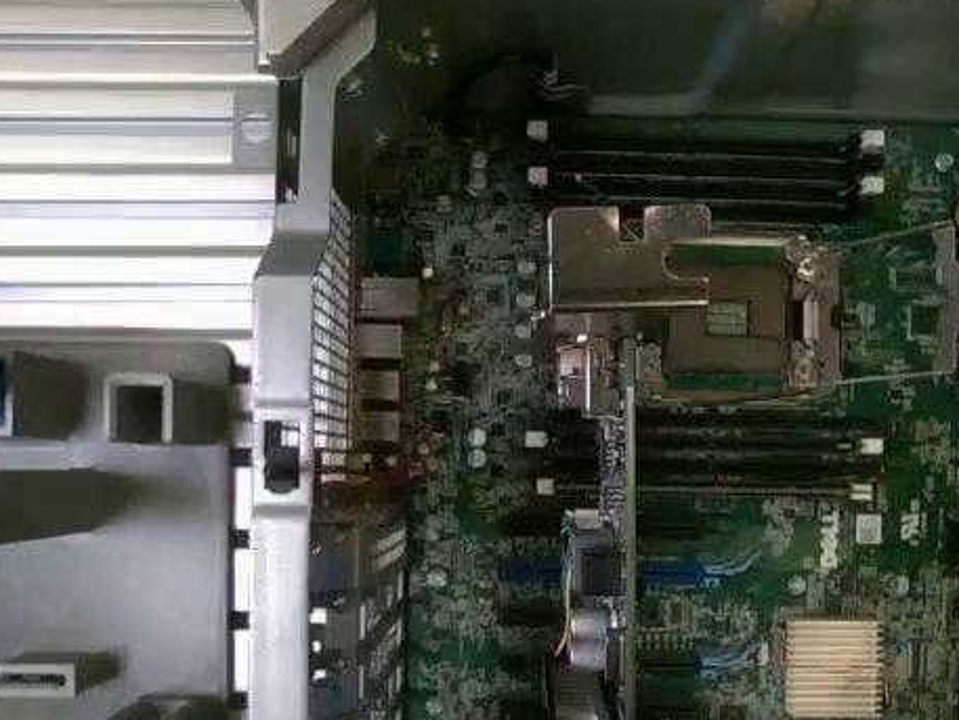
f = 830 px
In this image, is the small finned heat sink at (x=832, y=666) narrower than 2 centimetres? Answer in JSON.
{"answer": false}
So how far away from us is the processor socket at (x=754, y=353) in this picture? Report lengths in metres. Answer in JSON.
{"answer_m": 0.370}
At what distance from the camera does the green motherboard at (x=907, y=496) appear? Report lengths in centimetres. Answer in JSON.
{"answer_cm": 37.3}
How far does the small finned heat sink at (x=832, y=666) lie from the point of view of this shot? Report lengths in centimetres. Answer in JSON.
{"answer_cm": 37.1}
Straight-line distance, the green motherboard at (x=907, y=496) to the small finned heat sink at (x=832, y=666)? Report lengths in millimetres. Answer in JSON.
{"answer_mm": 84}
